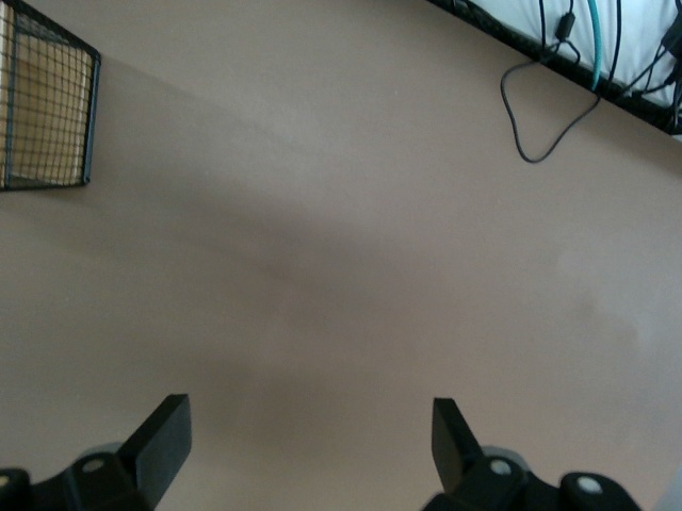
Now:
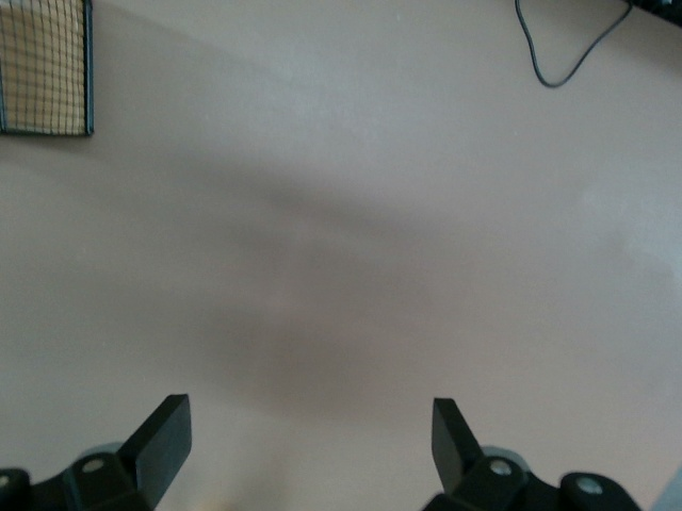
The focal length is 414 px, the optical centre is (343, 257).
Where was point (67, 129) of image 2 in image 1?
[65, 179]
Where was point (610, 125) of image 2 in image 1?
[581, 198]
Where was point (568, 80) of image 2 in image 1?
[546, 157]
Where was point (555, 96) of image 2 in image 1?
[534, 170]
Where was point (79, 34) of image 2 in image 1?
[85, 88]
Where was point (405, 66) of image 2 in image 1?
[400, 136]
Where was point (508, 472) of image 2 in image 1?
on the gripper
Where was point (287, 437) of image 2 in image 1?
[266, 492]
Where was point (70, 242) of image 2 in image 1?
[53, 289]
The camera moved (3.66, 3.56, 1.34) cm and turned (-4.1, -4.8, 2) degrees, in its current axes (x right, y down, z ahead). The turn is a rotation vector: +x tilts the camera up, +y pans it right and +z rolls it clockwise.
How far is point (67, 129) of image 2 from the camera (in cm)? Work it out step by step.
In image 1: (65, 179)
Lens distortion: small
Corrected for the turn = (65, 179) rotated by (4.1, 4.8, -2) degrees = (106, 162)
Parallax in x = 106 - 67 = 39 px
Pixels from centre = 106 - 343 = -237 px
Depth = (focal length * move right - pixels from centre * move ahead) / parallax = (414 * 3.66 - (-237) * 1.34) / 39 = (1515.24 - (-317.58)) / 39 = 1832.82 / 39 = 47.0 cm
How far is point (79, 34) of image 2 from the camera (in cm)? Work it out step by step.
In image 1: (85, 88)
Lens distortion: small
Corrected for the turn = (85, 88) rotated by (4.1, 4.8, -2) degrees = (118, 70)
Parallax in x = 118 - 79 = 39 px
Pixels from centre = 118 - 343 = -225 px
Depth = (focal length * move right - pixels from centre * move ahead) / parallax = (414 * 3.66 - (-225) * 1.34) / 39 = (1515.24 - (-301.5)) / 39 = 1816.74 / 39 = 46.6 cm
